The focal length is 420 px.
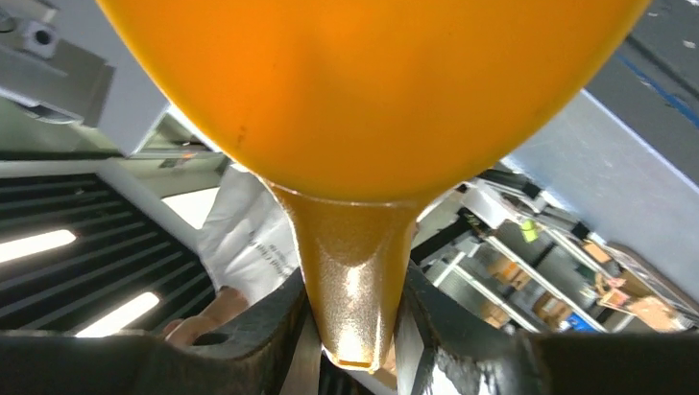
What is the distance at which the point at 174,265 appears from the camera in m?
3.345

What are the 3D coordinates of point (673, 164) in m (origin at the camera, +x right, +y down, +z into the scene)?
(0.228, -0.023, 0.283)

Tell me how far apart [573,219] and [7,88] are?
862mm

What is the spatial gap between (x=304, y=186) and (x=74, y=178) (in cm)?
383.2

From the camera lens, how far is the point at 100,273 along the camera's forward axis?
2.760 metres

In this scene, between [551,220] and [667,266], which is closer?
[667,266]

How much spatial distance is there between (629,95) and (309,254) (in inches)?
10.13

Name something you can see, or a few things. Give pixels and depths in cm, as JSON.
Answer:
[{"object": "orange scoop", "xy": [373, 67], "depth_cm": 5.4}]

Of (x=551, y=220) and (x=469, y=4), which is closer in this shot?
(x=469, y=4)

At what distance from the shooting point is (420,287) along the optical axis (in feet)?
0.335

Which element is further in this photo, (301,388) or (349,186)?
(301,388)

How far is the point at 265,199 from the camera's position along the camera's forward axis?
39.66 inches

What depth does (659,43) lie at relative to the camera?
199mm

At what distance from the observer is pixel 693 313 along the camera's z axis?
60.6 centimetres

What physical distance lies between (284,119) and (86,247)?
333.5 cm

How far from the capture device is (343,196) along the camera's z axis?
0.064m

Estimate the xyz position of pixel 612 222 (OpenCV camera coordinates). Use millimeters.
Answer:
(352, 34, 543)

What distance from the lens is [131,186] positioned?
360.1 centimetres
